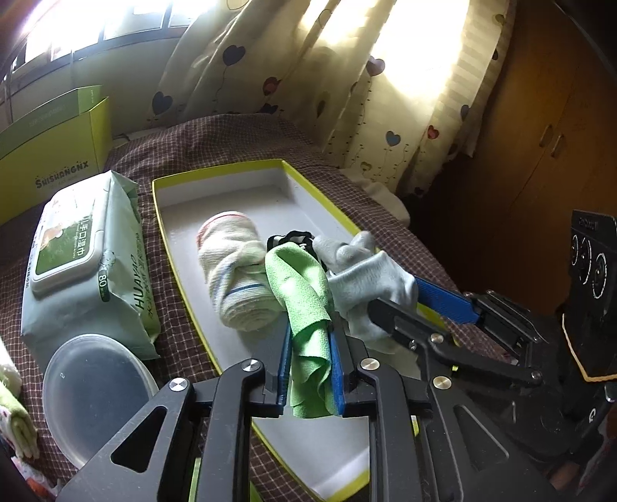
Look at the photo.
Estimate the camera's range to the shallow white tray located at (246, 193).
A) 0.533 meters
B) 0.121 meters
C) 0.254 meters
D) 0.057 meters
C)
For this image, determine the depth of the rolled cream towel located at (235, 278).
A) 0.060 meters
B) 0.129 meters
C) 0.279 meters
B)
Roughly how far is the rolled cream towel located at (235, 278) from the shallow white tray located at (246, 193) in the actual scene?
A) 0.097 meters
B) 0.039 meters
C) 0.062 meters
D) 0.153 meters
D)
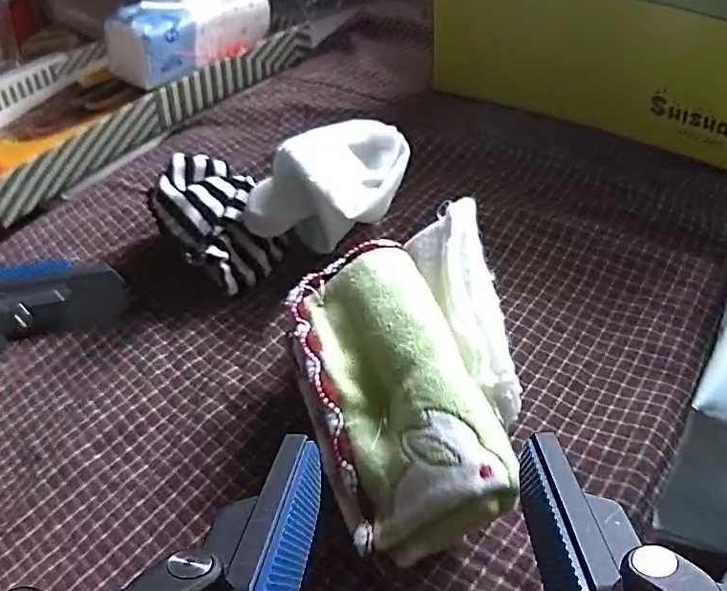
Estimate the camera's range to the rolled green towel located at (406, 404).
A) 0.083 meters
B) 0.360 meters
C) 0.173 meters
C)
For this image, determine the depth of point (87, 80).
A) 0.558 meters
B) 0.312 meters
A)
Roughly how far is the big green box located at (627, 79) from the white cloth located at (474, 299) in the actual scene?
A) 0.436 meters
B) 0.221 meters
C) 0.057 meters
D) 0.112 meters
B)
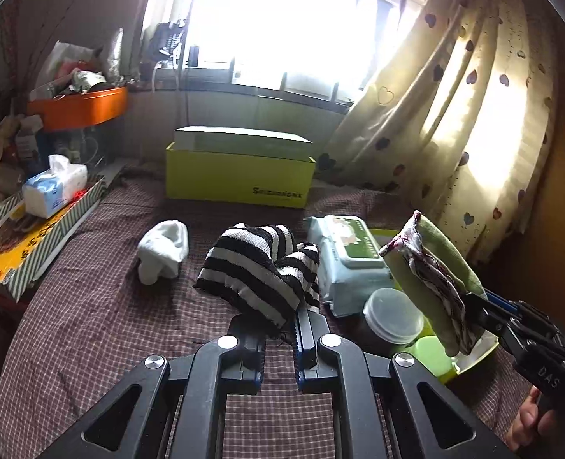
Estimate the camera's range to the white sock located at (161, 248).
A) 0.250 meters
B) 0.158 meters
C) 0.100 meters
D) 0.063 meters
A)
For this image, determine the depth of the yellow-green box located at (239, 171).
A) 0.888 meters
B) 4.068 meters
C) 0.415 meters
D) 1.900 meters
C)
Roughly how far is point (216, 291) from the yellow-green box located at (239, 171) in the actual scene?
A) 0.589 meters
B) 0.351 meters
C) 0.989 meters
B)
